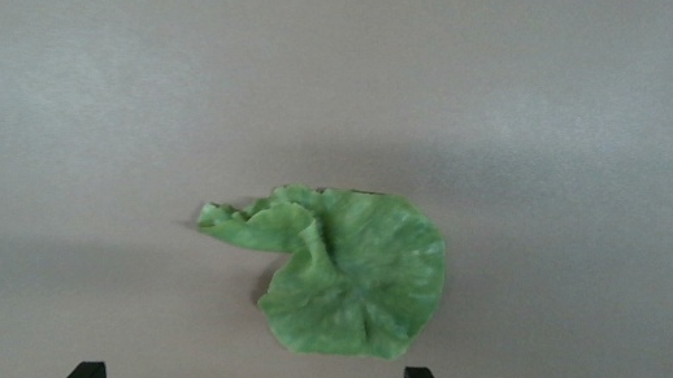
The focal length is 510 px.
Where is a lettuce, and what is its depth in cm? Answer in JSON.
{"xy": [354, 274], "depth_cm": 30.3}
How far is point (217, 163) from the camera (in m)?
0.293
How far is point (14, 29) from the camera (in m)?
0.278
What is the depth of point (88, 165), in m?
0.290
